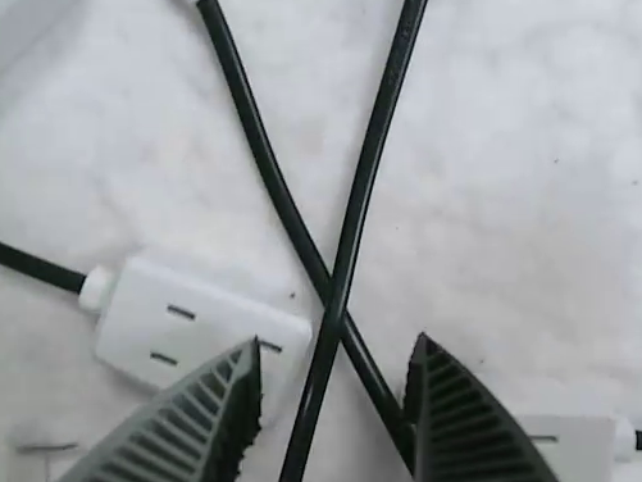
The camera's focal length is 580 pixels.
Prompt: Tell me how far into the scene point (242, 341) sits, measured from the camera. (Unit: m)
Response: ~0.129 m.

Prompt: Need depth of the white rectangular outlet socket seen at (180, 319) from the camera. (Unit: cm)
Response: ~13.0 cm.

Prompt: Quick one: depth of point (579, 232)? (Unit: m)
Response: ~0.134 m.

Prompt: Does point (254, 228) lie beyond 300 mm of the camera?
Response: No.

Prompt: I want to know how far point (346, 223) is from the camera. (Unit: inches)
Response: ~5.2 in.

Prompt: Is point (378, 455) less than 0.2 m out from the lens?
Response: Yes.

